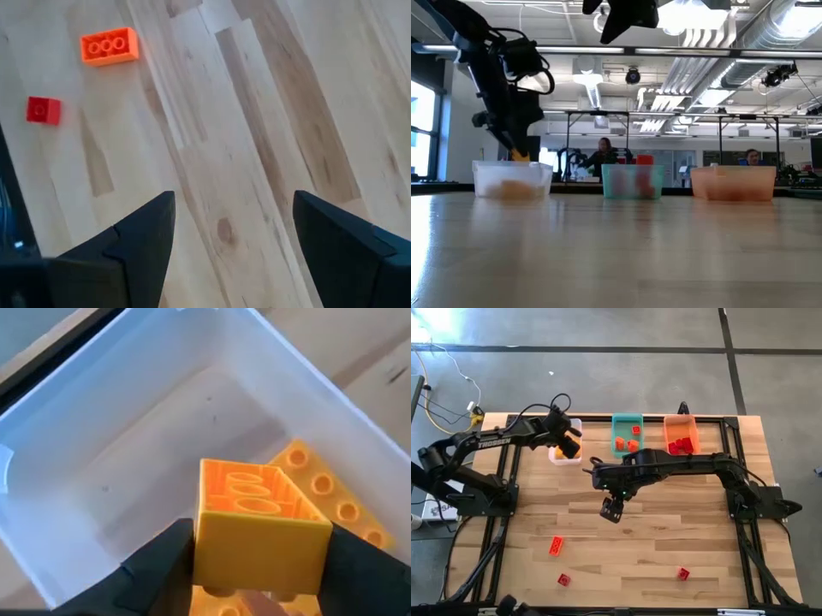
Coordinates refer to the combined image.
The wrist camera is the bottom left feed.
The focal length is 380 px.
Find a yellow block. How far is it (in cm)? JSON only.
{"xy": [262, 530], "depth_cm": 9.0}
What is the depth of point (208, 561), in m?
0.092
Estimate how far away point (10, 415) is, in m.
0.152
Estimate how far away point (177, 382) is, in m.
0.210
